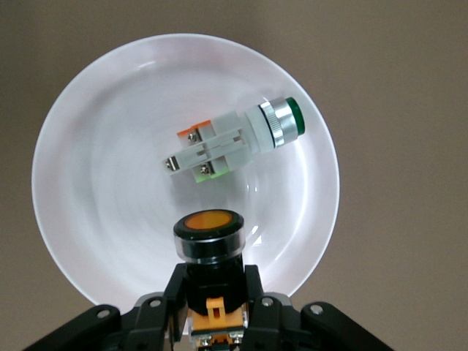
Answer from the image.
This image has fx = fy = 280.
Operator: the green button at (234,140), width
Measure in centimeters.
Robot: 2.8 centimeters
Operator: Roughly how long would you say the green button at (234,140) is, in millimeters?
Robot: 80 millimeters
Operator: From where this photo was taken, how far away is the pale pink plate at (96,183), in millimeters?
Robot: 183 millimeters
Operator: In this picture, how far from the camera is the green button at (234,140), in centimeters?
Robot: 15.0 centimeters
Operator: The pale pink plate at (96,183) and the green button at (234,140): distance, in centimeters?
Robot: 9.9 centimeters
